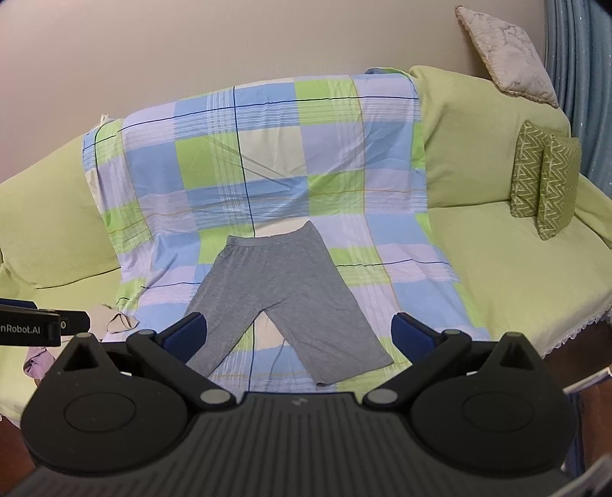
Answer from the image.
Of the pale pillow at (x=505, y=57) and pixel (x=459, y=62), which one is farther from the camera?
1: the pale pillow at (x=505, y=57) 2: pixel (x=459, y=62)
2
Depth estimate for pixel (x=274, y=325), please.
1: 274 mm 2: 1242 mm 3: 129 mm 4: 583 mm
4
For pixel (x=266, y=388) and pixel (x=99, y=89), which is farther from the camera?
1: pixel (x=266, y=388) 2: pixel (x=99, y=89)
2
From the camera, how far is pixel (x=155, y=113)?
1: 377 mm 2: 637 mm
2
